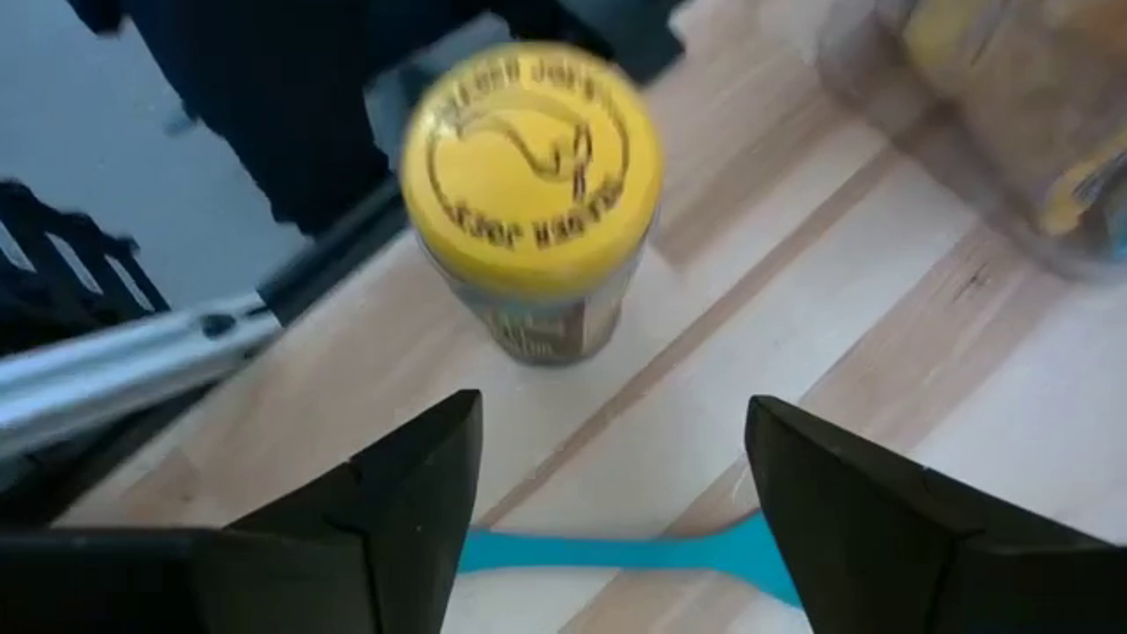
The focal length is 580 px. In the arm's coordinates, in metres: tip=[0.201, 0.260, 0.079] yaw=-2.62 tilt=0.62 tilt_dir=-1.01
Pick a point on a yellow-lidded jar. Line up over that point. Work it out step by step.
Yellow-lidded jar: pixel (527, 201)
Going straight down, the gripper lands at: (603, 442)
Gap right in the picture ≈ -0.016 m
Gap up in the picture ≈ 0.036 m
Picture right, in the arm's axes = (cos(yaw), sin(yaw)) = (cos(-2.62), sin(-2.62)) = (-0.867, -0.498)
Picture up, in the arm's axes = (-sin(yaw), cos(yaw)) = (0.498, -0.867)
Move = gap right · picture right + gap up · picture up = -0.016 · (-0.867, -0.498) + 0.036 · (0.498, -0.867) = (0.032, -0.023) m
New position = tip + move = (0.201, 0.260) + (0.032, -0.023) = (0.233, 0.237) m
Distance to move = √(0.032² + (-0.023)²) = 0.039 m
Lined up already (within 0.02 m)? 0.039 ≥ 0.02, so no
